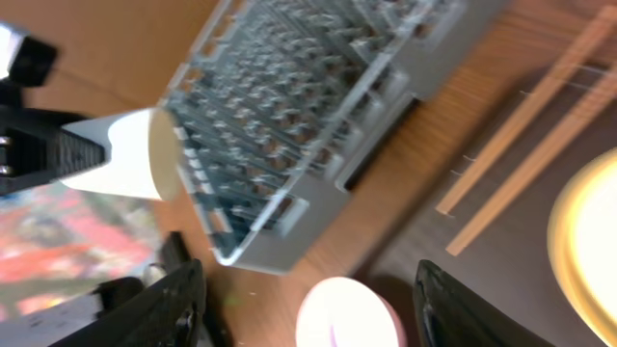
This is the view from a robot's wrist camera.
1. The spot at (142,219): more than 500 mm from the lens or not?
Yes.
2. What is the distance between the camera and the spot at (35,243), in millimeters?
885 mm.
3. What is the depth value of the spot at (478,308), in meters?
0.068 m.
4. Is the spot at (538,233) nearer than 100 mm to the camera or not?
No.
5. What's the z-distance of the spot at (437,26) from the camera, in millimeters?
343 mm.
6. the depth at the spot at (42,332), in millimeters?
377 mm.
